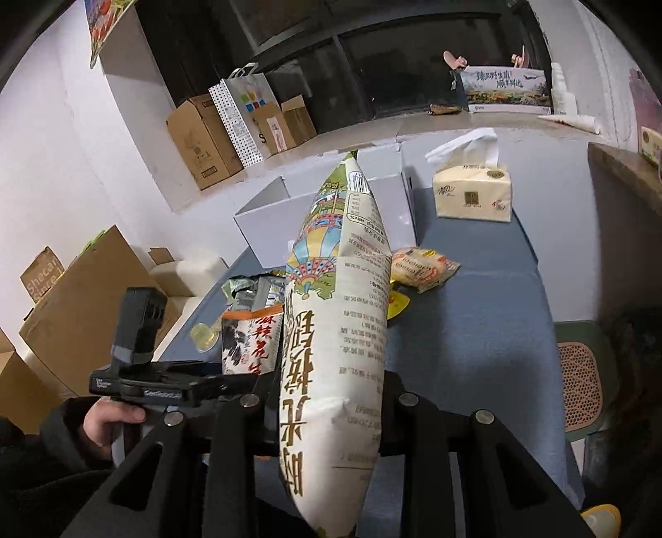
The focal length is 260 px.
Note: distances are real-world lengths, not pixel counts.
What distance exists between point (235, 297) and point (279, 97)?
43.53 inches

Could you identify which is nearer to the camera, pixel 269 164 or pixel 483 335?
pixel 483 335

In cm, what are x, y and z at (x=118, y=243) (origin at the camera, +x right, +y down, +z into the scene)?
(-78.0, -15.9, 71.0)

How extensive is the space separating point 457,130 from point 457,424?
0.54 meters

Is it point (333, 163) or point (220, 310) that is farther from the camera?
point (333, 163)

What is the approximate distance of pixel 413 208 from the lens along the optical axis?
0.38 metres

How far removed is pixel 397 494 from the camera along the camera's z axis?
14.5 cm

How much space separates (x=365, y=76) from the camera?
77.2 cm

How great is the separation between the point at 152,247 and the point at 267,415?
147.5cm

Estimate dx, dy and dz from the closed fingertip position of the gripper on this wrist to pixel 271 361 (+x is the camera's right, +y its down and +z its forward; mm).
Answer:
(-57, 40, 119)

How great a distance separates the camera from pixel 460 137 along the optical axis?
30.6cm

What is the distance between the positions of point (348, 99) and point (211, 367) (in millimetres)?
1103

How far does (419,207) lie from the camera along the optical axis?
449 millimetres

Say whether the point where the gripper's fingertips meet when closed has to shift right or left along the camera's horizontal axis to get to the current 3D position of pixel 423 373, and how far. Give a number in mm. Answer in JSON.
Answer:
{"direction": "right", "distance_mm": 92}

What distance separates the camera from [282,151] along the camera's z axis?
0.90 meters

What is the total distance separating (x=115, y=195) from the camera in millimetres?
966

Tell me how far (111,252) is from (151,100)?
0.69 meters

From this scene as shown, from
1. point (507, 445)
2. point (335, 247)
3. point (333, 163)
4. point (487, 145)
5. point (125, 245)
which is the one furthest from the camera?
point (125, 245)

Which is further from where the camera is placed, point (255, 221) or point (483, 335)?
point (255, 221)

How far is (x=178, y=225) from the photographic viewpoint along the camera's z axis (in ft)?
3.10

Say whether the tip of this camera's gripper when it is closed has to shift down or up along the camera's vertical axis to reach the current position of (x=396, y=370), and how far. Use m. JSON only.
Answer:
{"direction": "down", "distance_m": 0.046}

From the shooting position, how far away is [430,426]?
62 mm

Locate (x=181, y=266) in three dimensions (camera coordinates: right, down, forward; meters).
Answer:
(-0.671, -0.090, 1.039)

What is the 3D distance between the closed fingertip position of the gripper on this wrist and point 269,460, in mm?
163

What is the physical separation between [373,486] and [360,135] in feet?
2.46

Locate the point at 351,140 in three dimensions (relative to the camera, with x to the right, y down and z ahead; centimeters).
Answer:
(6.7, -37.8, 58.1)

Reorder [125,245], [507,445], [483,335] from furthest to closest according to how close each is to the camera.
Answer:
[125,245]
[483,335]
[507,445]
